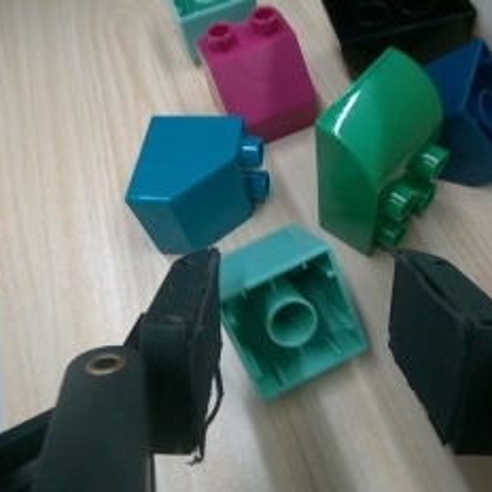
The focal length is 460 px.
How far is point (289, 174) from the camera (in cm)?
16.3
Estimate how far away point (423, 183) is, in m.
0.134
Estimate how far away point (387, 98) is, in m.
0.112
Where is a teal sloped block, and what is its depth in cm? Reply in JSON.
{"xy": [293, 327], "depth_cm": 9.9}
